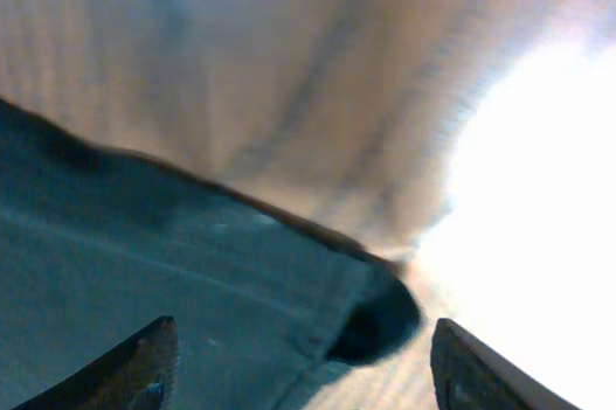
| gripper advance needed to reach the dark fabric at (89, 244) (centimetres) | 5.9 |
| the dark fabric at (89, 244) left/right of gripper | left |
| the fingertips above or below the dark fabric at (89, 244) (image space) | below |
